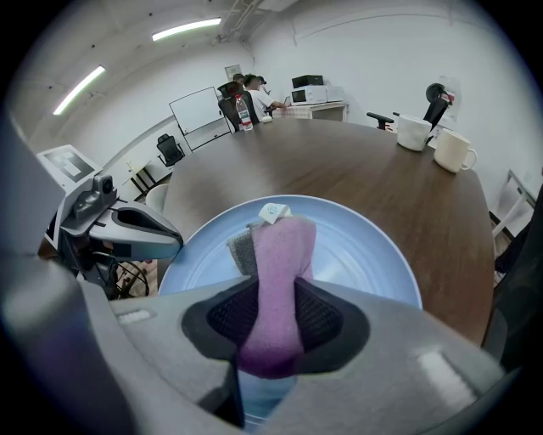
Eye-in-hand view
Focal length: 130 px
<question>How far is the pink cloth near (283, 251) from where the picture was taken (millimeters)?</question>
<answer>103 mm</answer>
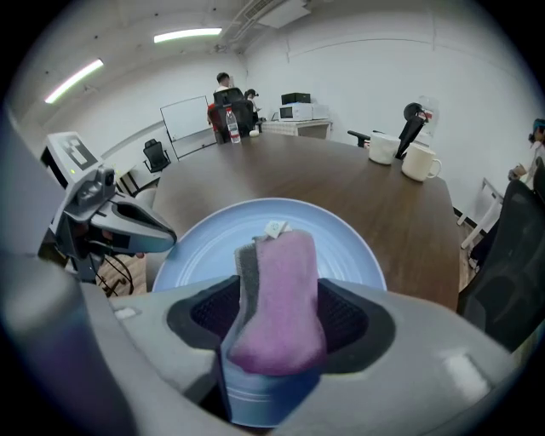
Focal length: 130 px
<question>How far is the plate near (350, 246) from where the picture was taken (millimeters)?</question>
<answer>138 mm</answer>
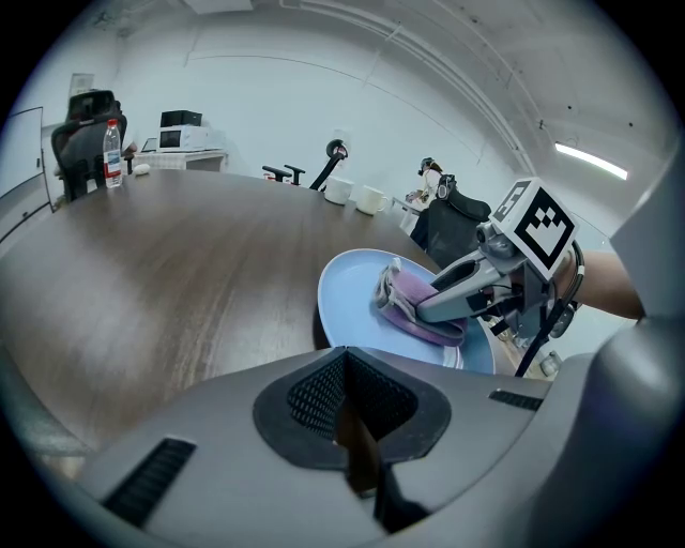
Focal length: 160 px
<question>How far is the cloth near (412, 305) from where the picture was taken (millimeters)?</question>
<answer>183 mm</answer>
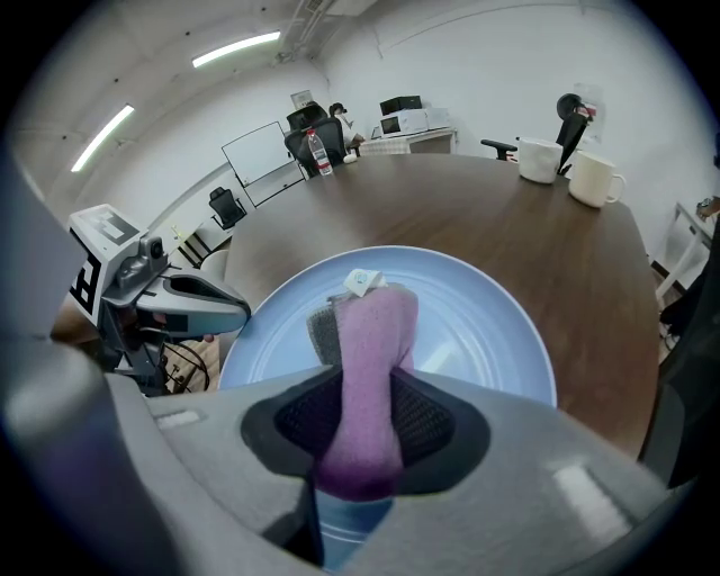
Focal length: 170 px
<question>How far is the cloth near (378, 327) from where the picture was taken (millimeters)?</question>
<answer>104 mm</answer>
